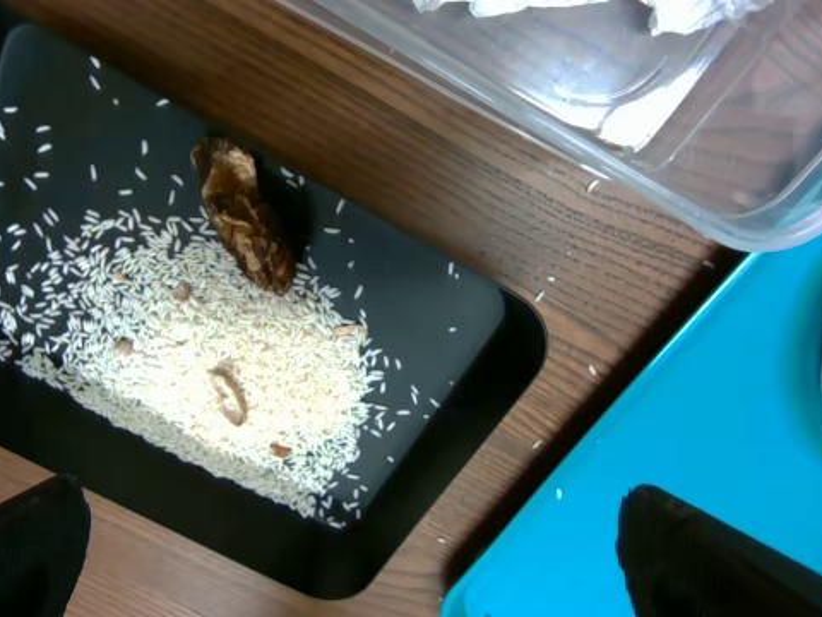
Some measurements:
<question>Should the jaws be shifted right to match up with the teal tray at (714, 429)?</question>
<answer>yes</answer>
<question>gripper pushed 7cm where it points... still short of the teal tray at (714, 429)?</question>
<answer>yes</answer>
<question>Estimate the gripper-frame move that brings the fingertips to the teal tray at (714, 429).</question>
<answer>17.4cm to the right; 9.7cm down; 14.5cm forward</answer>
